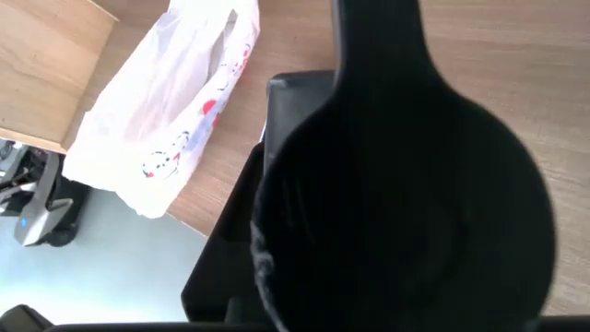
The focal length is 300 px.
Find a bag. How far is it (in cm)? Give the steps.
Position in the image: (150, 120)
Endpoints: (121, 69), (217, 116)
Apparent size = √((217 - 121)² + (116 - 69)²) = 107 px
True size ≈ 16.2 cm
Distance from the camera = focal length × true size / apparent size = 300 × 16.2 / 107 = 45.4 cm
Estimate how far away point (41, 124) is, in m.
0.653
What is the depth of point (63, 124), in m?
0.685
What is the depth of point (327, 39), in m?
0.462
